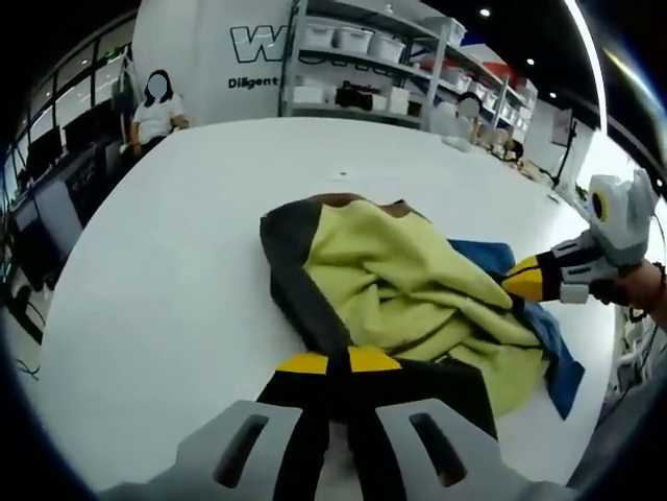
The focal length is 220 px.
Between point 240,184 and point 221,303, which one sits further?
point 240,184

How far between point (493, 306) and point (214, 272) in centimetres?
24.9

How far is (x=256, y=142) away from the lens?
0.47 metres

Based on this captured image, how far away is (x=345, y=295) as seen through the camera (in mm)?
169

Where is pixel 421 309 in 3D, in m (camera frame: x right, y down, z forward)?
(0.060, 0.043, 0.148)

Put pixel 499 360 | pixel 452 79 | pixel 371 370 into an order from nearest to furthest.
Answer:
pixel 371 370
pixel 499 360
pixel 452 79

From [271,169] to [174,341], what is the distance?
30.8 centimetres

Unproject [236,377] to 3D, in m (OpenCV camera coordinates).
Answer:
(-0.069, 0.085, 0.120)

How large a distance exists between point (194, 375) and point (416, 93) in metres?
3.27

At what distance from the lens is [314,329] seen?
0.12 metres

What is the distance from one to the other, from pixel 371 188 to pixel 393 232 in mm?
192

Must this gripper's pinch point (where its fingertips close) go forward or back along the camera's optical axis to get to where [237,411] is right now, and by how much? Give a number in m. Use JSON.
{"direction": "back", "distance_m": 0.073}

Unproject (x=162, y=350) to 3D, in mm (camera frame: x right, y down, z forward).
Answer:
(-136, 77, 116)

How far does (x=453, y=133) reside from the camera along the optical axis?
1.12 m

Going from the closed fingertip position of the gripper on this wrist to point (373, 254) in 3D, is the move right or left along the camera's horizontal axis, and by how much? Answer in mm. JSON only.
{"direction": "right", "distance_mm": 30}

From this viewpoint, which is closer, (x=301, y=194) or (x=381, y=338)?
(x=381, y=338)

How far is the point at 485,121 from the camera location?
2.46 metres

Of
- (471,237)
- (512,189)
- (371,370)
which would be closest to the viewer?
(371,370)

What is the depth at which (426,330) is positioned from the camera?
13.8cm

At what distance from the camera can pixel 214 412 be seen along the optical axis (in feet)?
0.32

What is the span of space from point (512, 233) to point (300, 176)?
402 millimetres

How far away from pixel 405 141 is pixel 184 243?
2.377 ft

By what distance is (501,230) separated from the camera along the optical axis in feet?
1.06

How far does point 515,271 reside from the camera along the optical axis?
0.17m

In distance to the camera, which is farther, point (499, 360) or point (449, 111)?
point (449, 111)

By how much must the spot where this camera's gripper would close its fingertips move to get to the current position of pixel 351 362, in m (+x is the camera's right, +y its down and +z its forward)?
(0.008, -0.001, -0.036)

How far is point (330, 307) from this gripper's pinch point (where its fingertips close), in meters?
0.02
